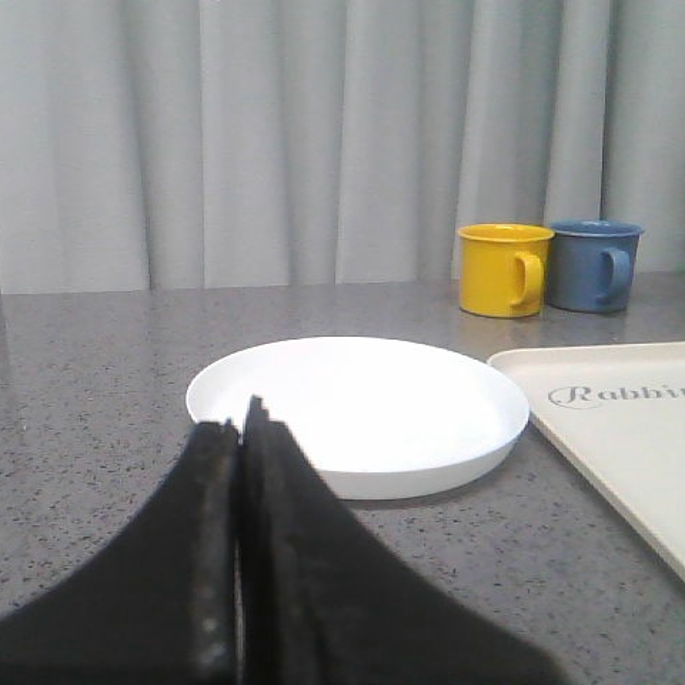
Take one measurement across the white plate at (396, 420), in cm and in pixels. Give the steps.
Real size: about 17.5 cm
Opposite edges: (191, 418), (527, 418)
Size in pixels = 527 - 191 = 336 px
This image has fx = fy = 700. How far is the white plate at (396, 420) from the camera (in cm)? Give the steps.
Depth = focal length * real size / size in pixels = 700 * 17.5 / 336 = 36.5 cm
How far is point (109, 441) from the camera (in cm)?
38.6
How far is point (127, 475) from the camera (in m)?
0.349
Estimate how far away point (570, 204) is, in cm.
70.5
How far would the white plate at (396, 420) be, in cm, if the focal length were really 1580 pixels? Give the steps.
Depth = focal length * real size / size in pixels = 1580 * 17.5 / 336 = 82.3 cm
